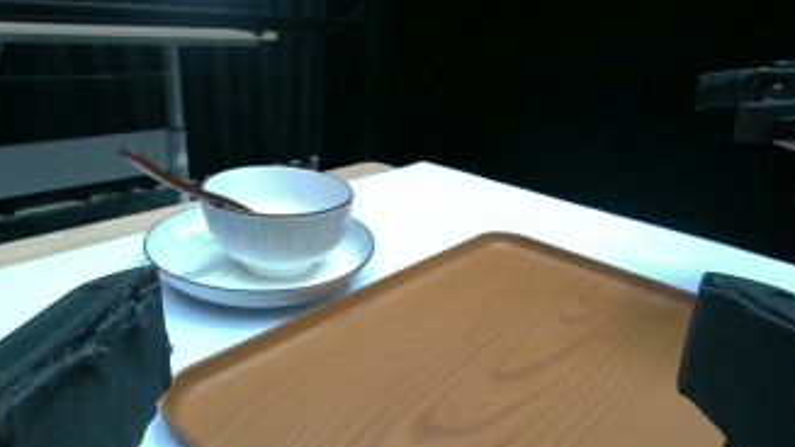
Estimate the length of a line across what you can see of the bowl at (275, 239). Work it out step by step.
True span ≈ 9.9 cm
Edges: (207, 221), (346, 221)
Apparent span = 346 − 207 = 139 px
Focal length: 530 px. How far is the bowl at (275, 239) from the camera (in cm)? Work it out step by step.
Distance = focal length × true span ÷ apparent span = 530 × 9.9 ÷ 139 = 37.7 cm
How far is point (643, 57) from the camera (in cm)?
108.8
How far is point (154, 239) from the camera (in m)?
0.409
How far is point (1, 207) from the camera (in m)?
1.881
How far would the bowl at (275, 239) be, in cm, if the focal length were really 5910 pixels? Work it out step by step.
Distance = focal length × true span ÷ apparent span = 5910 × 9.9 ÷ 139 = 420.9 cm
